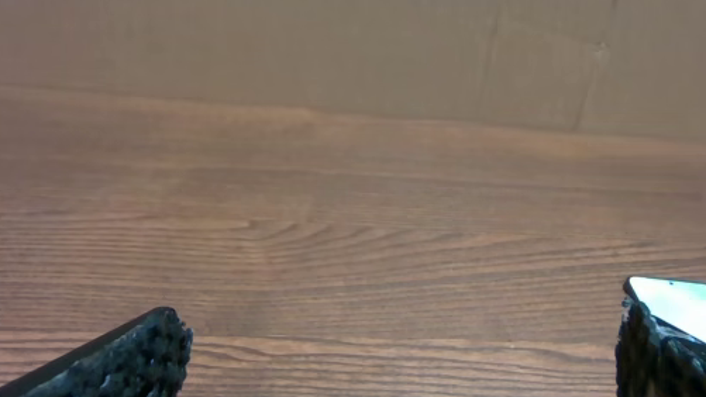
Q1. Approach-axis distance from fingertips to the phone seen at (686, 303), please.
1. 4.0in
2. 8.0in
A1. 2

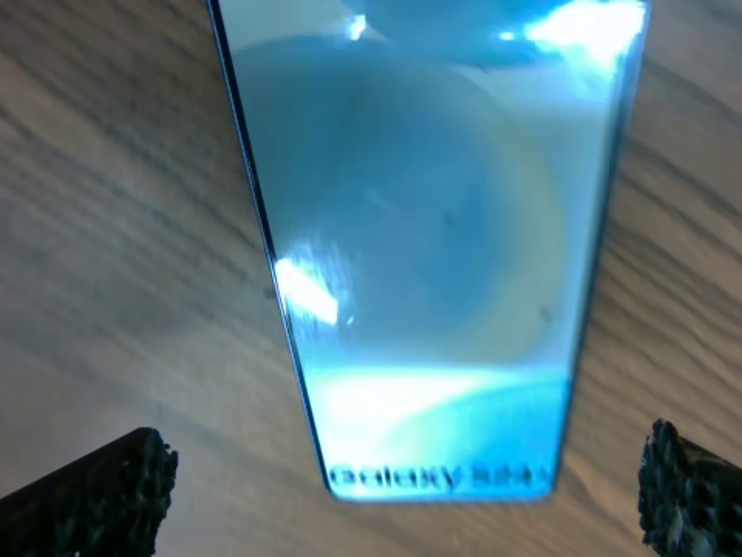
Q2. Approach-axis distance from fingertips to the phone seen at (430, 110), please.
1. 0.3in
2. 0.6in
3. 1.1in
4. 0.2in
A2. 3

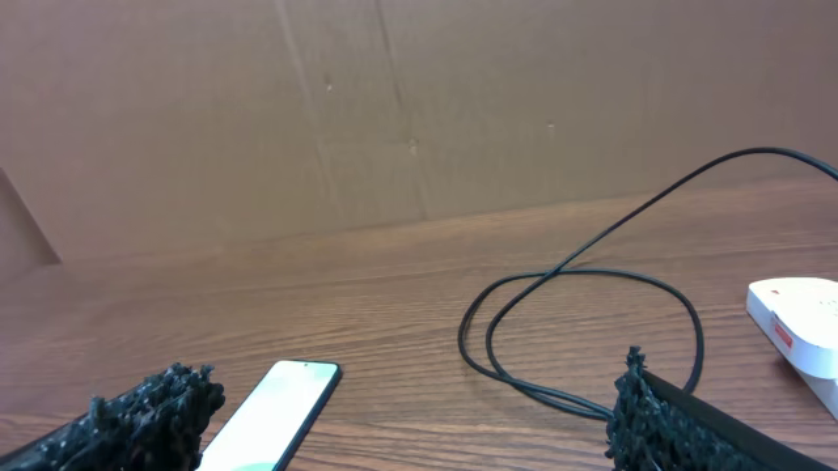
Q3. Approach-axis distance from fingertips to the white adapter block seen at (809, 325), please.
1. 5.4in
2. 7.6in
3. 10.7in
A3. 1

